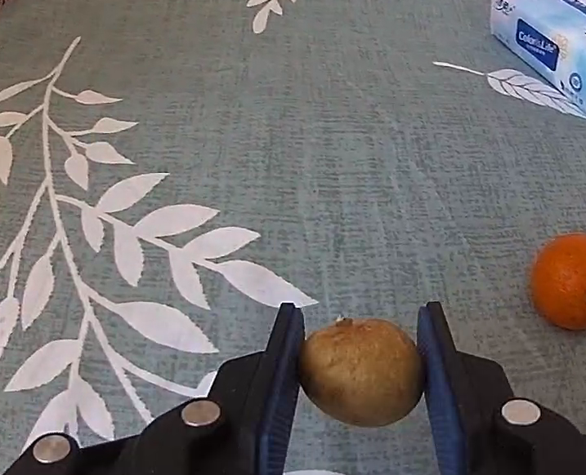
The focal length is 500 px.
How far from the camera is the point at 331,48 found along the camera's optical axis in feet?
1.069

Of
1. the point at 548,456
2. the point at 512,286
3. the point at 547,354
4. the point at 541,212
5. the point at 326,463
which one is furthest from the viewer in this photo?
the point at 541,212

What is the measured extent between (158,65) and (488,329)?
0.840 ft

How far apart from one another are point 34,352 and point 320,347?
0.435 ft

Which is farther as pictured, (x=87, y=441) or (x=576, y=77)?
(x=576, y=77)

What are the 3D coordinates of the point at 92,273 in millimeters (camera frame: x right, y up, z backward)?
(-87, -17, -207)

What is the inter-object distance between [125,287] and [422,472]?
0.136 metres

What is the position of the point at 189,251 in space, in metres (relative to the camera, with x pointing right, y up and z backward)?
(-0.045, -0.007, -0.216)

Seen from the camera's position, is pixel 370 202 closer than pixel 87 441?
No

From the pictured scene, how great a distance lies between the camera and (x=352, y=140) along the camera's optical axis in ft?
0.860

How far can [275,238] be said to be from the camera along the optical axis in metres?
0.221

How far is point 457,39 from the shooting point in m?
0.346

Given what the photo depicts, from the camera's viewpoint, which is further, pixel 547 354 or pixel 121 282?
pixel 121 282

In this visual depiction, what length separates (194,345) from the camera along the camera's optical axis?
0.186 m

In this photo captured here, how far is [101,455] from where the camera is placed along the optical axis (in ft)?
0.253

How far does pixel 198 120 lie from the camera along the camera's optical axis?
272 millimetres

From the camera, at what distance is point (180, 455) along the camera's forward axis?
0.071 metres

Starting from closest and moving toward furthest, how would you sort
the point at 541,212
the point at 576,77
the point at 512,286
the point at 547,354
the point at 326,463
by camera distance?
the point at 326,463
the point at 547,354
the point at 512,286
the point at 541,212
the point at 576,77

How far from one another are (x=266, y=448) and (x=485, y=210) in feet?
0.615

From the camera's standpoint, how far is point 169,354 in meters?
0.183

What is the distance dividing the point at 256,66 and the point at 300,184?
0.367 feet

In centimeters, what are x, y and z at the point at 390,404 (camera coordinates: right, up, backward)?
(2.0, -3.7, -10.5)

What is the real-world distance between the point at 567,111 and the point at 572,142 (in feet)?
0.128
